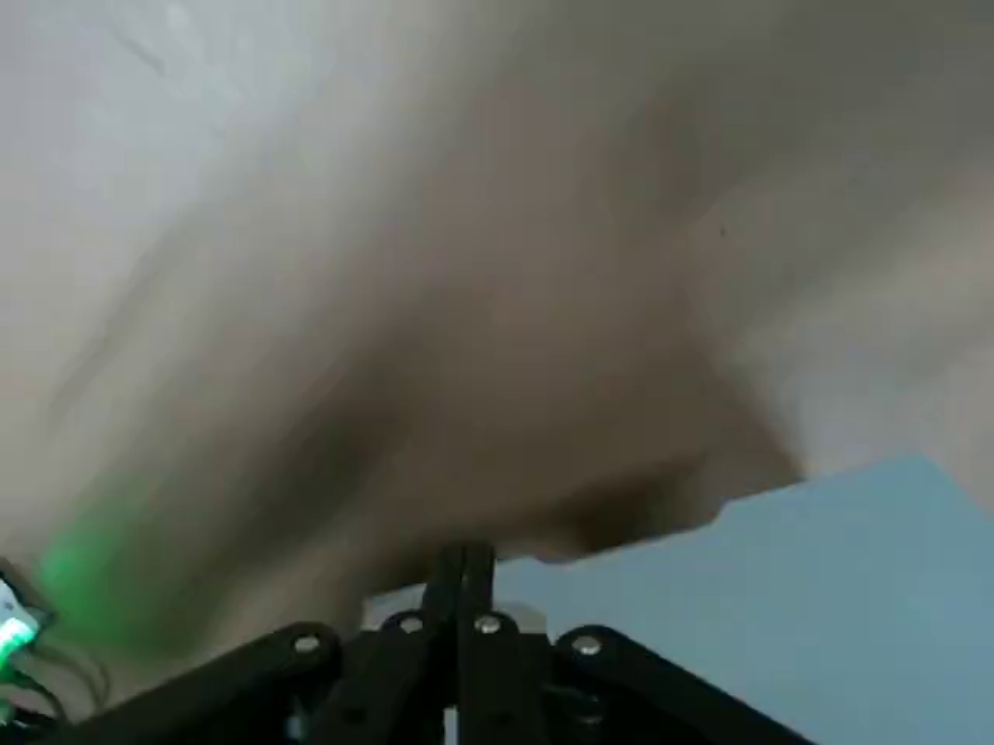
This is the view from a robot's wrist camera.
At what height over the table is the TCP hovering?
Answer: 11.3 inches
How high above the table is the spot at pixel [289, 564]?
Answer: 0.0 inches
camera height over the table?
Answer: 15.2 inches
